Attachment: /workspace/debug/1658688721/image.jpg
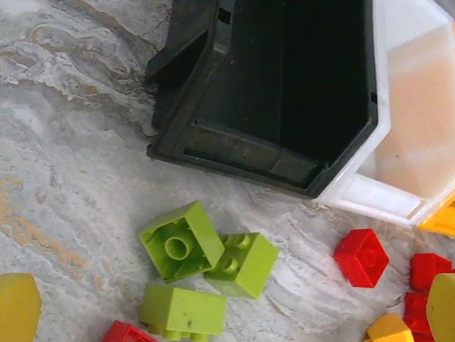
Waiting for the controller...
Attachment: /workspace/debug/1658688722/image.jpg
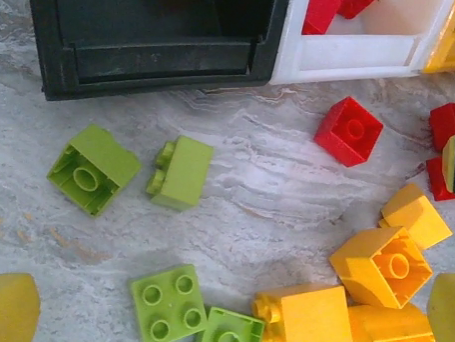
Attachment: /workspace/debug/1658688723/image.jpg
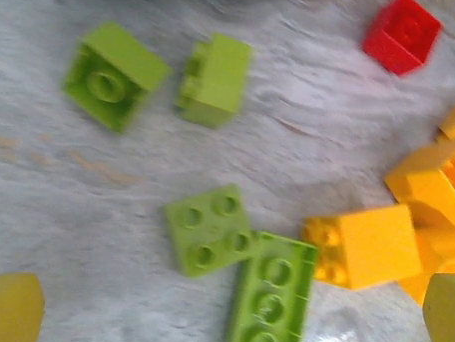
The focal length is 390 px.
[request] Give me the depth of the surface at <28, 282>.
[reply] about 9.0 cm
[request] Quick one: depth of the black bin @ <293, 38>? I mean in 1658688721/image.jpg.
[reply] about 30.3 cm
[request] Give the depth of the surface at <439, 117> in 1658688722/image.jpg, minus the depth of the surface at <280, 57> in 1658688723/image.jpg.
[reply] 8.6 cm
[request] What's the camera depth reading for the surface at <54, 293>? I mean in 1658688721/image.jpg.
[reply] about 18.6 cm
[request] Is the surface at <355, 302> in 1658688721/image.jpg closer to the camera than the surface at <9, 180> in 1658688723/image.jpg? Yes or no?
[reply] no
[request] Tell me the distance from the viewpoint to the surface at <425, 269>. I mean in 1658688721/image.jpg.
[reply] about 35.0 cm
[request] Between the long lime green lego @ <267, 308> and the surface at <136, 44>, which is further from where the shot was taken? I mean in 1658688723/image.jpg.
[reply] the long lime green lego @ <267, 308>
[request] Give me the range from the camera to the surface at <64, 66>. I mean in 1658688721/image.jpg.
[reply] about 20.6 cm
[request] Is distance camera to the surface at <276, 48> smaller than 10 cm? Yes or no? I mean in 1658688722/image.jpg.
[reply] no
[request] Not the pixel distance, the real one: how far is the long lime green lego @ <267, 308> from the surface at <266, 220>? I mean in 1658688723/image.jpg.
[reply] about 4.0 cm
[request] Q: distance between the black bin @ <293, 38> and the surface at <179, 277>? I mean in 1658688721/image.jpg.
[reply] about 20.1 cm
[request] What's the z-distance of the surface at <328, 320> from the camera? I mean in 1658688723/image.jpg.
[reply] about 19.6 cm
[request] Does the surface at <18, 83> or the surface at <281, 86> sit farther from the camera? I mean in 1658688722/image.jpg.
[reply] the surface at <281, 86>
